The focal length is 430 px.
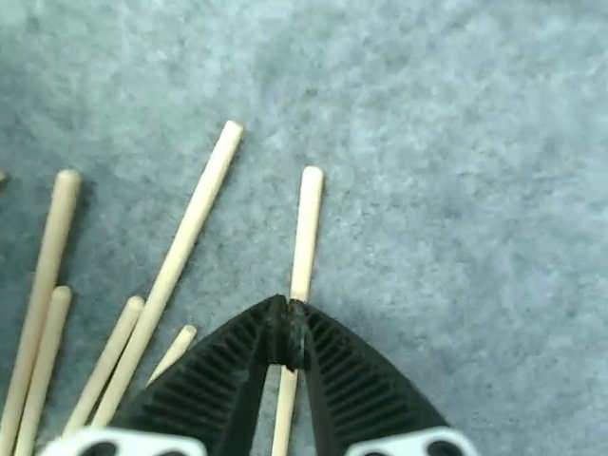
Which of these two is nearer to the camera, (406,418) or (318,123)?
(406,418)

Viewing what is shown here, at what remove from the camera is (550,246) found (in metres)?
0.125

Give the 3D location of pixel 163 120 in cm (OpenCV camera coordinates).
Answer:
(-4.0, -2.9, 11.4)

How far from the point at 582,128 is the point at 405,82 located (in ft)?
0.158

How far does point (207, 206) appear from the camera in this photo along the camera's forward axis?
121 mm

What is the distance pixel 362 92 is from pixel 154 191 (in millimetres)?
64

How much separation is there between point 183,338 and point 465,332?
0.091 meters

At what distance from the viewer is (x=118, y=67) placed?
10.9cm

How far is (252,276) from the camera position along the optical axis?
0.132 metres

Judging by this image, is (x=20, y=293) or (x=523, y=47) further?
(x=20, y=293)

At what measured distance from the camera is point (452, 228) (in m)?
0.124

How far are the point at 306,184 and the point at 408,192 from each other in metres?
0.029

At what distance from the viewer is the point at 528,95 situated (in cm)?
10.9

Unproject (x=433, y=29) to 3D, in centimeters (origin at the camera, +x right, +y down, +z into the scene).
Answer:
(2.8, -4.8, 10.3)

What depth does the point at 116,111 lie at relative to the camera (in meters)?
0.114

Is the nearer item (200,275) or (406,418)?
(406,418)

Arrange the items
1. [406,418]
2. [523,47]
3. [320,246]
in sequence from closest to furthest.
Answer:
[406,418], [523,47], [320,246]

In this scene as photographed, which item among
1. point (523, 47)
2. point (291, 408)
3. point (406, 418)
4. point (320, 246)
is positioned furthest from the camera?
point (291, 408)

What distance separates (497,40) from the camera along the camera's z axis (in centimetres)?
10.4

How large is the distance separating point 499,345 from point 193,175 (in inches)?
4.34

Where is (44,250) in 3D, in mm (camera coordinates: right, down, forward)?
(-80, 6, 128)

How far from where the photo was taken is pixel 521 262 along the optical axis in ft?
0.420

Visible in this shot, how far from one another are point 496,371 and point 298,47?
120 mm
